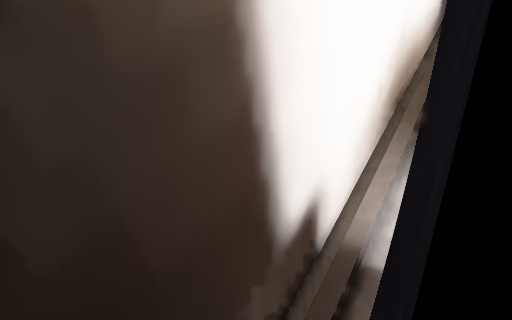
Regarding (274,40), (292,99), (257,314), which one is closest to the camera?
(274,40)

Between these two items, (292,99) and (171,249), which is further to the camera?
(292,99)

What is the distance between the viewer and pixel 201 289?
0.564 metres

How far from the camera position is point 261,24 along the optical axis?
54.6cm

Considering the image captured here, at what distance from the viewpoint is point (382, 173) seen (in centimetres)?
126.2

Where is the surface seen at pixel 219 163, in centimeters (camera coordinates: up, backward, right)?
(-0.5, -53.0, -5.6)

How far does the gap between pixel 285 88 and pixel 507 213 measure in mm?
416

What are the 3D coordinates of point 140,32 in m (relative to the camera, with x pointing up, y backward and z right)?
(0.131, -0.358, -0.119)

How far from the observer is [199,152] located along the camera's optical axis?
483 millimetres

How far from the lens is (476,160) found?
53.0 cm

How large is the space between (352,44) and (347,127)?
253 millimetres

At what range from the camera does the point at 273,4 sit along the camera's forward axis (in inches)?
22.17

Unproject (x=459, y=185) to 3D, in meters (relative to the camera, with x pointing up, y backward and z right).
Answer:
(-0.042, -0.568, 0.333)

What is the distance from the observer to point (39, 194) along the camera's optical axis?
12.00 inches

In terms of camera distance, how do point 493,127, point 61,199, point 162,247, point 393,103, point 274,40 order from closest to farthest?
point 61,199
point 162,247
point 493,127
point 274,40
point 393,103

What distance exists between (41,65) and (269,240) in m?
0.573

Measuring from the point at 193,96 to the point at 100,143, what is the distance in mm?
142

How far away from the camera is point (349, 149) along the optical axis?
1160 millimetres

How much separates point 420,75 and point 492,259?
5.396 feet

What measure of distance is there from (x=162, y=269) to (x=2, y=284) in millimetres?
201

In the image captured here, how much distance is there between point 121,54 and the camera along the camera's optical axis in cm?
34.4

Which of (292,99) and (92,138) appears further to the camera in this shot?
(292,99)

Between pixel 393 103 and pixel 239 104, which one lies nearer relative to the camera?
pixel 239 104
